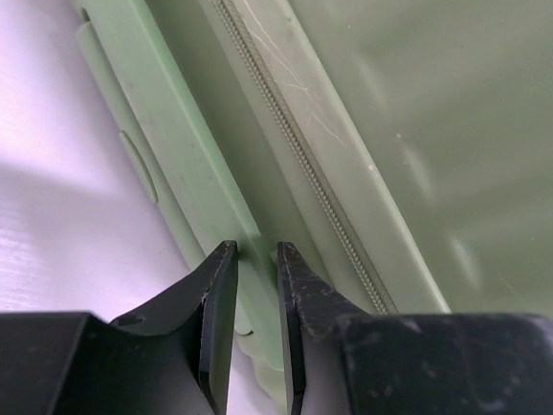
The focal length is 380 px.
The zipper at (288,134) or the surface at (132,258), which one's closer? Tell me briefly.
Going with the zipper at (288,134).

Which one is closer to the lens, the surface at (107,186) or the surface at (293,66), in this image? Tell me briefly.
The nearer one is the surface at (293,66).

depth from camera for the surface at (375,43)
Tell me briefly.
Around 171 millimetres.

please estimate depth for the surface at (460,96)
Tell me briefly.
Approximately 162 millimetres.

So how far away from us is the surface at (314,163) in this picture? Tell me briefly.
I'd estimate 150 millimetres.

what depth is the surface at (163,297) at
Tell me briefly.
83 millimetres, roughly.

